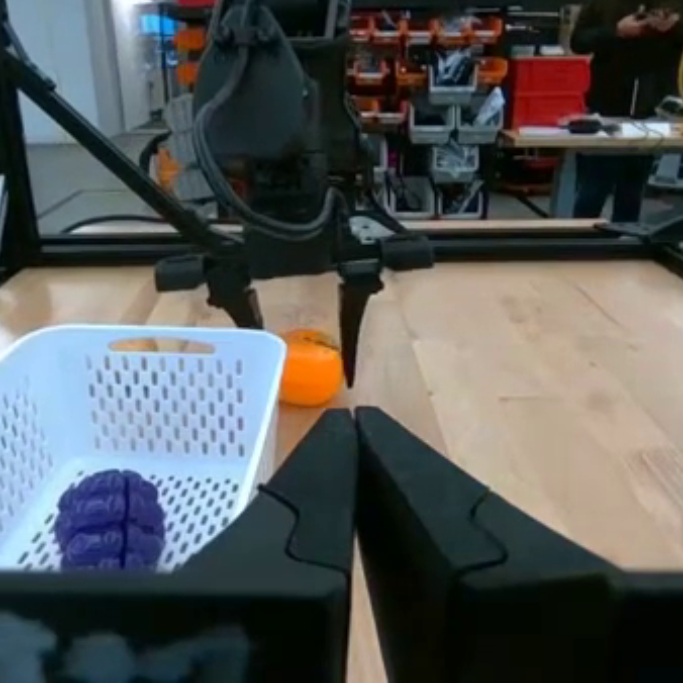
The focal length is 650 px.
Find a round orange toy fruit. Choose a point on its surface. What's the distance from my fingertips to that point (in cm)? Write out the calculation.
Where the fingertips would meet: at (347, 432), depth ≈ 10.9 cm
Round orange toy fruit: at (312, 366), depth ≈ 43.5 cm
Forward = object depth − fingertip depth = 43.5 − 10.9 = 32.6 cm
Right of the fingertips ≈ 0.8 cm
Down from the fingertips ≈ 1.2 cm
Total distance = √(forward² + right² + down²) = √(32.6² + 0.8² + 1.2²) = 32.6 cm
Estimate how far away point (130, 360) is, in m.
0.368
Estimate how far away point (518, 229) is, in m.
0.793
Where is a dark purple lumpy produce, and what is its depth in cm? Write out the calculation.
Pixel: (110, 524)
Opposite edges: (57, 520), (162, 520)
Apparent size = 162 − 57 = 105 px
Actual size ≈ 4.6 cm
Distance = focal length × actual size ÷ apparent size = 650 × 4.6 ÷ 105 = 28.5 cm
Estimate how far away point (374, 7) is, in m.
2.032
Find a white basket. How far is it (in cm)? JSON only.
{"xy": [77, 409], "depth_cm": 38.2}
